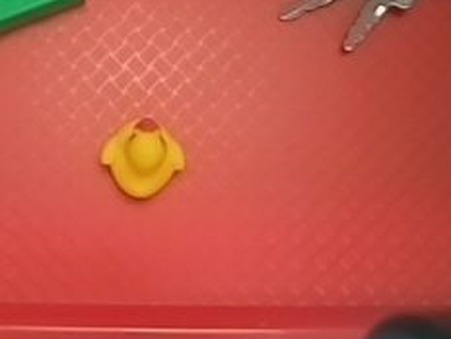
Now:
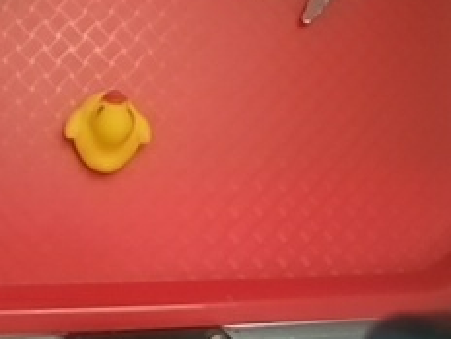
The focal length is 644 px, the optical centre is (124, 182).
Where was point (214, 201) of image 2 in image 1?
[250, 227]
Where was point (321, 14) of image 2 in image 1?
[364, 40]
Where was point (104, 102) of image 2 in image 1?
[136, 129]
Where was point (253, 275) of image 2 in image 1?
[290, 302]
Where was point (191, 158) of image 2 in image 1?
[227, 184]
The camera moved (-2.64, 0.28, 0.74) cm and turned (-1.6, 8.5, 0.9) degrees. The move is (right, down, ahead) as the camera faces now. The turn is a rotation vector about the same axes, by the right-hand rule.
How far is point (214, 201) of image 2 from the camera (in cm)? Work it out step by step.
In image 1: (250, 227)
Lens distortion: small
Corrected for the turn = (250, 227) rotated by (1.6, -8.5, -0.9) degrees = (153, 207)
Shift in x = 153 - 214 = -61 px
Pixels from centre = 153 - 124 = 29 px
Depth = (focal length · move right - pixels from centre · move ahead) / shift = (644 · (-2.64) - 29 · 0.74) / (-61) = (-1700.16 - 21.46) / (-61) = -1721.62 / (-61) = 28.2 cm
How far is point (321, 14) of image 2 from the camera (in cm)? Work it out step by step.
In image 1: (364, 40)
Lens distortion: small
Corrected for the turn = (364, 40) rotated by (1.6, -8.5, -0.9) degrees = (259, 25)
Shift in x = 259 - 321 = -62 px
Pixels from centre = 259 - 124 = 135 px
Depth = (focal length · move right - pixels from centre · move ahead) / shift = (644 · (-2.64) - 135 · 0.74) / (-62) = (-1700.16 - 99.9) / (-62) = -1800.06 / (-62) = 29.0 cm
